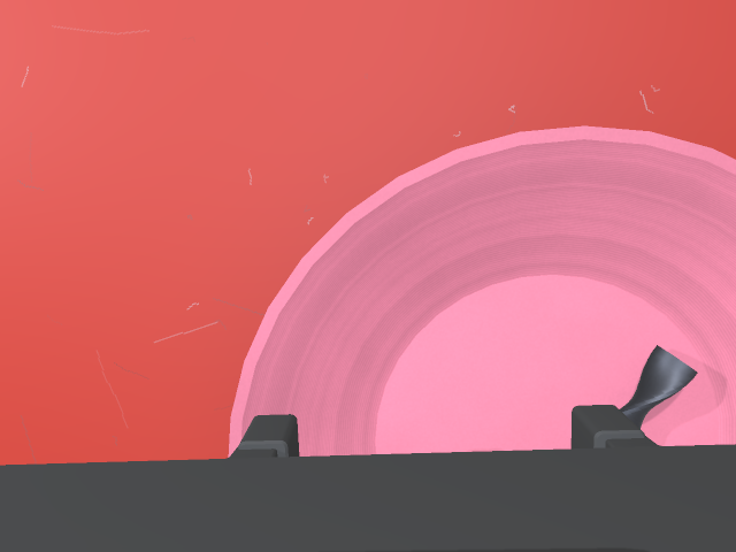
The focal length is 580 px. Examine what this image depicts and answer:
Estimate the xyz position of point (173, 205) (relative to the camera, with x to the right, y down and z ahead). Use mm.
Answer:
(-55, -20, 163)

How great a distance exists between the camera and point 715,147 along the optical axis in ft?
0.512

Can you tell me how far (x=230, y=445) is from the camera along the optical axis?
147mm

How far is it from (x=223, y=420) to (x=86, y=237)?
0.065 m

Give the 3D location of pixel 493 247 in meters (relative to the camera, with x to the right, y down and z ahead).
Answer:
(0.033, -0.007, 0.153)

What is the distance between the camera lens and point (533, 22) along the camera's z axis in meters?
0.153

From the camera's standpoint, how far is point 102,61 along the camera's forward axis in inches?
6.21

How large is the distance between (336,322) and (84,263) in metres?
0.076

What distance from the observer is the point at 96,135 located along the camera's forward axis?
161 mm

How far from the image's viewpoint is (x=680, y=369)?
151mm

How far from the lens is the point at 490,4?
6.01 inches

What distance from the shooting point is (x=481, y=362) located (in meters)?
0.162

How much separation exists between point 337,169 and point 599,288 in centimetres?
7.9

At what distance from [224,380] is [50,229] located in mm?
65
